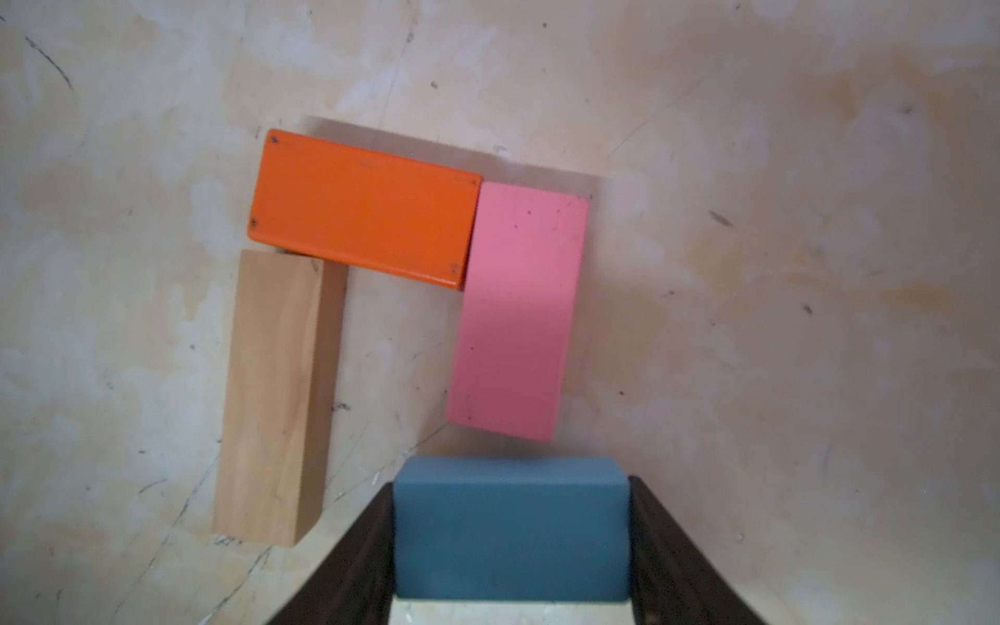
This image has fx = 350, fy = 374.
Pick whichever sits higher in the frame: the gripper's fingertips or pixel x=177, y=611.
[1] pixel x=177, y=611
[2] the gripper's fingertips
[2]
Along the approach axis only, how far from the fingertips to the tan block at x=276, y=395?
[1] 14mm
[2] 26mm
[1]
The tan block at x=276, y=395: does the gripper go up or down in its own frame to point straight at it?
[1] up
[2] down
[1]
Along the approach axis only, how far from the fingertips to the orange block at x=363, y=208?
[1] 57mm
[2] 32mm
[2]
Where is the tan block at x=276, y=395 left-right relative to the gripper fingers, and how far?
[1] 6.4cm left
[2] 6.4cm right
[1]
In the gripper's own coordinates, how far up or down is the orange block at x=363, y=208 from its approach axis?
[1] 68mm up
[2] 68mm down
[1]
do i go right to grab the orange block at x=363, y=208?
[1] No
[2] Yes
[1]
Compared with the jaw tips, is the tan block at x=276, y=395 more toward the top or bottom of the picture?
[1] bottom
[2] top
[2]
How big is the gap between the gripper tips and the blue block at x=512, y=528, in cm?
1.4cm
